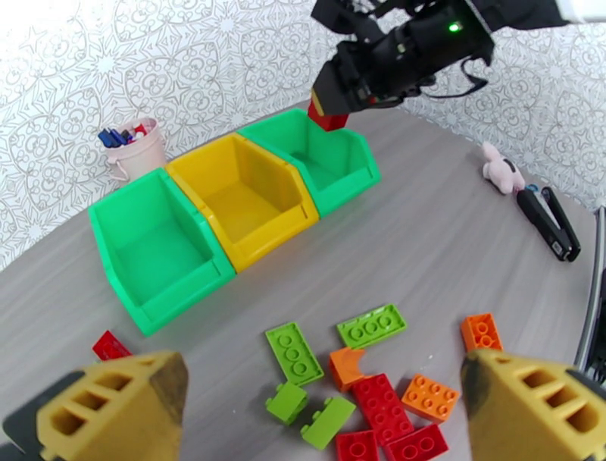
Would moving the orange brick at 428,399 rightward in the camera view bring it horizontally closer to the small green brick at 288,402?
No.
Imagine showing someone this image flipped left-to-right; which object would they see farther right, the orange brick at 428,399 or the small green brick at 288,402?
The small green brick.
